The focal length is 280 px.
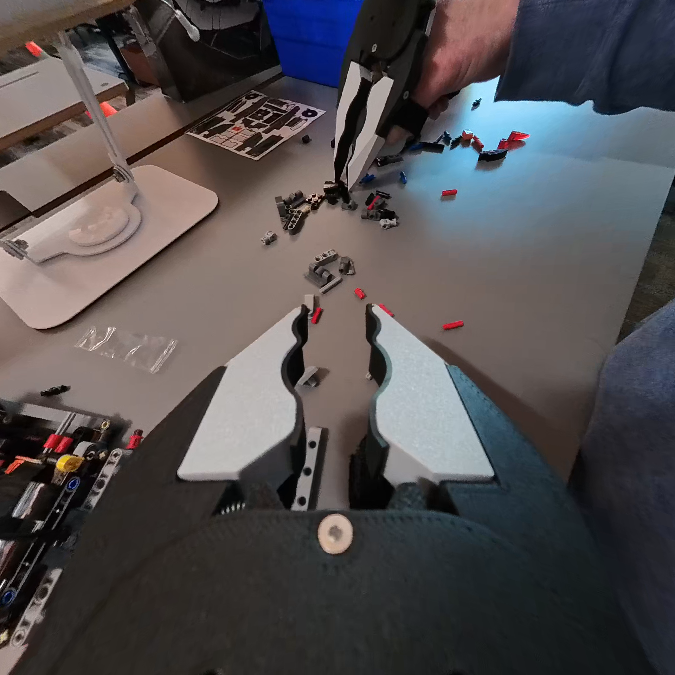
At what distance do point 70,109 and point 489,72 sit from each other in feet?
5.609

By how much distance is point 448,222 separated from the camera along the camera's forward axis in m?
0.289

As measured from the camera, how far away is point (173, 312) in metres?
0.257

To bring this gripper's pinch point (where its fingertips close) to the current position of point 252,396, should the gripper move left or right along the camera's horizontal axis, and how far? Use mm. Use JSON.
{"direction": "left", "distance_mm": 25}

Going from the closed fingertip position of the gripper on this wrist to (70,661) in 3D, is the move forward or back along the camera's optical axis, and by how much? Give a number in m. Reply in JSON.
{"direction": "back", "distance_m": 0.115}

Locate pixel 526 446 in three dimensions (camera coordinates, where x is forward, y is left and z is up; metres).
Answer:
(0.068, -0.045, -0.026)

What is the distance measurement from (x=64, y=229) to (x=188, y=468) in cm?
40.8

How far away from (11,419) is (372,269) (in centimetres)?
29.8

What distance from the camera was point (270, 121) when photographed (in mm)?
428

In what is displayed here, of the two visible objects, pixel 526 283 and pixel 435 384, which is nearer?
pixel 435 384

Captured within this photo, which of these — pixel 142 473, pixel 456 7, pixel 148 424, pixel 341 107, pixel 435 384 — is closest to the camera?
pixel 142 473

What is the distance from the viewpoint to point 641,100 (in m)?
0.239

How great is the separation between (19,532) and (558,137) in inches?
23.16

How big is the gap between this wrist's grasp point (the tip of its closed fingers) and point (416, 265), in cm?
14.3

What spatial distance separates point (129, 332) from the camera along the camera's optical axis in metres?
0.249

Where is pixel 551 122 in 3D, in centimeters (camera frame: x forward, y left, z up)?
(36.6, -27.6, 27.8)

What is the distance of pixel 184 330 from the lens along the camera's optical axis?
0.807 feet

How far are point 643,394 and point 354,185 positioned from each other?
0.295 metres

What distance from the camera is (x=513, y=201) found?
11.71 inches

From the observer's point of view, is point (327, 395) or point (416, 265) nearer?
point (327, 395)

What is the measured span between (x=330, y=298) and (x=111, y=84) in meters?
1.772

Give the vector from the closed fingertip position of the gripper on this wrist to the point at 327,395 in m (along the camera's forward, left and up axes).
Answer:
(0.056, 0.007, -0.058)

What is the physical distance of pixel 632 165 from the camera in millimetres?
310

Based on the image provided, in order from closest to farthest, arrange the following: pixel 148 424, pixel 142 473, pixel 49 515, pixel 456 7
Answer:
pixel 142 473
pixel 49 515
pixel 148 424
pixel 456 7

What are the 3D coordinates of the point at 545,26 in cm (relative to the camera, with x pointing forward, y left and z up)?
(22.7, -16.6, 24.8)

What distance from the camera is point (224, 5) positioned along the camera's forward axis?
43.9cm
